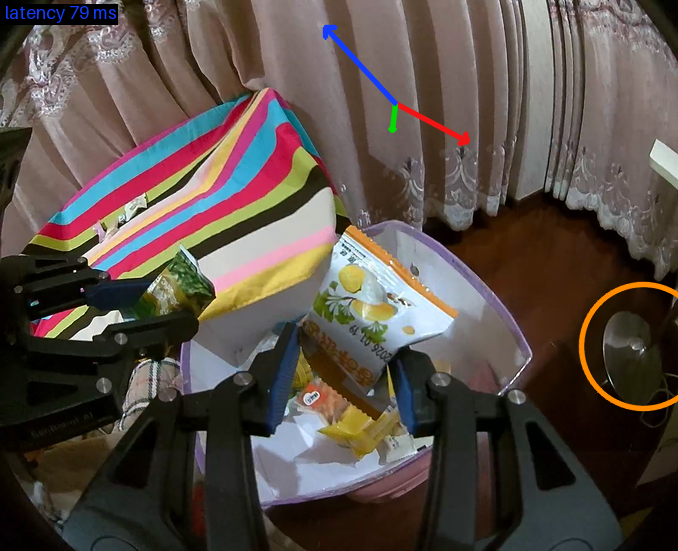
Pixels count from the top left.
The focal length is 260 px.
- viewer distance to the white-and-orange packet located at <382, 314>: 4in
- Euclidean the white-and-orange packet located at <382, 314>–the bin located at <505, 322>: 8in
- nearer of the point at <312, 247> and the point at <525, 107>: the point at <312, 247>
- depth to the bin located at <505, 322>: 9in
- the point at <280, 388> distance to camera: 3in
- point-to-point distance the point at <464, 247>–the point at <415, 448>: 38in
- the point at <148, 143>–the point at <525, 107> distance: 54in
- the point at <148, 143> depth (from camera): 22in
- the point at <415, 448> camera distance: 8in
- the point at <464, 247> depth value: 40in
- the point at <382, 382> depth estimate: 4in
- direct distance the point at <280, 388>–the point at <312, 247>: 8in
